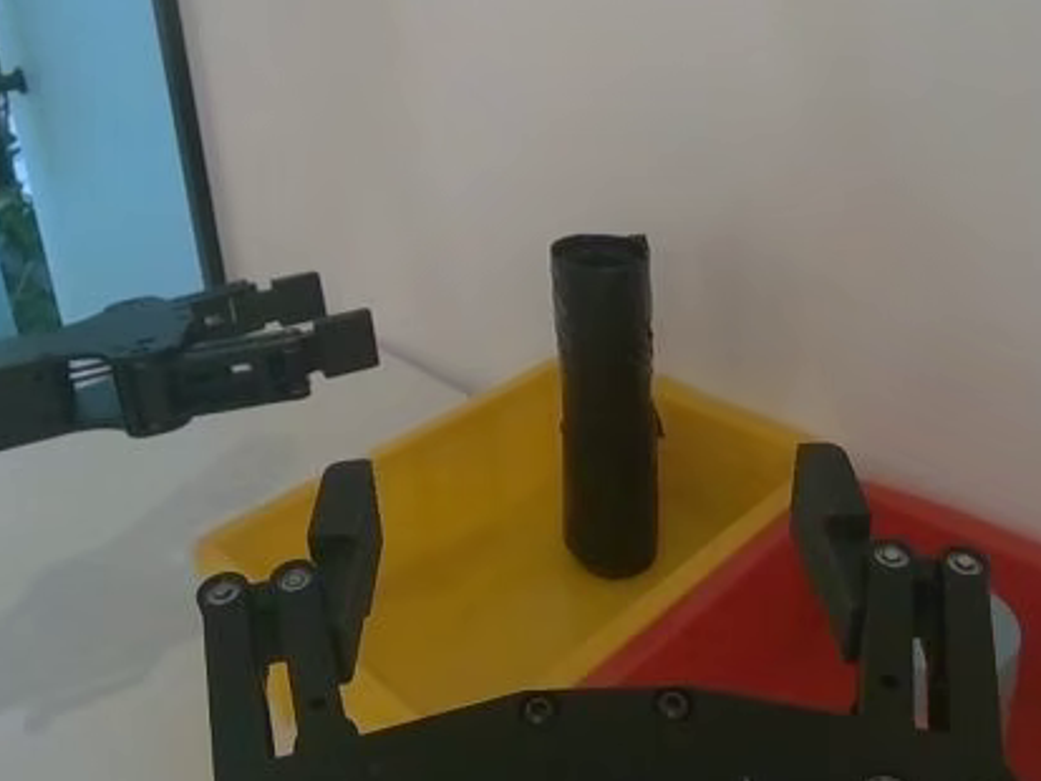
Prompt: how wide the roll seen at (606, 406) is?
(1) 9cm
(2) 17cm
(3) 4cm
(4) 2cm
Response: 3

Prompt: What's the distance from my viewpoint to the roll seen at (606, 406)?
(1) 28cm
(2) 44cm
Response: 2

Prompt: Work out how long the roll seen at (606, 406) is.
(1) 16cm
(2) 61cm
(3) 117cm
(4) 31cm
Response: 1

